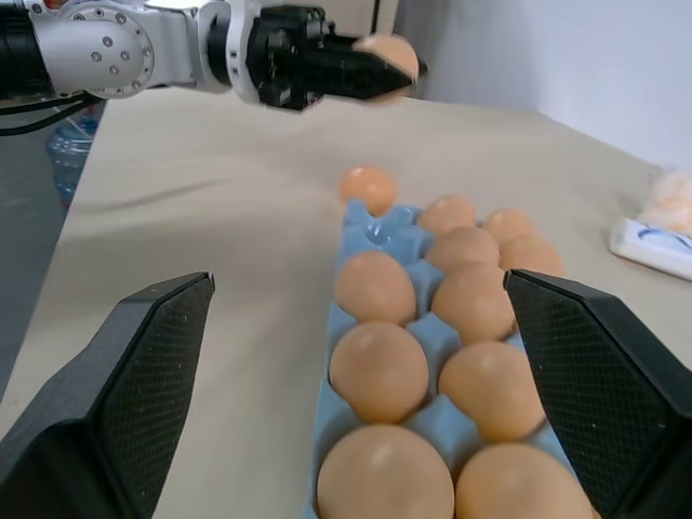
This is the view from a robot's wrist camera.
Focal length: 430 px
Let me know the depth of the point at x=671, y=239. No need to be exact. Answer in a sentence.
In camera coordinates, the point at x=671, y=239 has a depth of 15 inches.
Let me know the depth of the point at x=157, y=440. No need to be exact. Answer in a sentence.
In camera coordinates, the point at x=157, y=440 has a depth of 3 inches.
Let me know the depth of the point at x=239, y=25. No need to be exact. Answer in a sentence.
In camera coordinates, the point at x=239, y=25 has a depth of 10 inches.
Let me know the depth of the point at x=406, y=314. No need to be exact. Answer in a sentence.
In camera coordinates, the point at x=406, y=314 has a depth of 8 inches.
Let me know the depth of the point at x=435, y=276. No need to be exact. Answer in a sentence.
In camera coordinates, the point at x=435, y=276 has a depth of 10 inches.
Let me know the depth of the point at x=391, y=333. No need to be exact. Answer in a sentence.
In camera coordinates, the point at x=391, y=333 has a depth of 7 inches.
